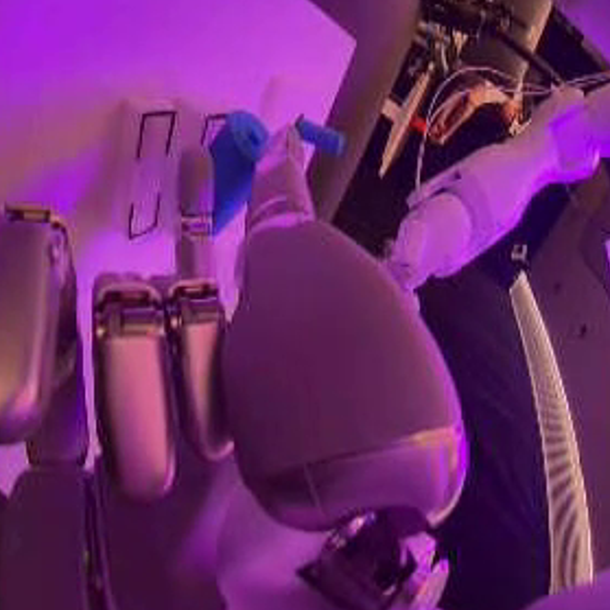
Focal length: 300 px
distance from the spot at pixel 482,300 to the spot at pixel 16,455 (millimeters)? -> I'd say 2743 mm.
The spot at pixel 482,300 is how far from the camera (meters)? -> 2.299 m.
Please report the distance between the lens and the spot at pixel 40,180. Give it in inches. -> The depth is 3.0 in.
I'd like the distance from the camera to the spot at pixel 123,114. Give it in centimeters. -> I'd estimate 9.6 cm.
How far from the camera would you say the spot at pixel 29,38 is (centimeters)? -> I'd say 4.6 cm.
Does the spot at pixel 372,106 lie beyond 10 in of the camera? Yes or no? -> yes
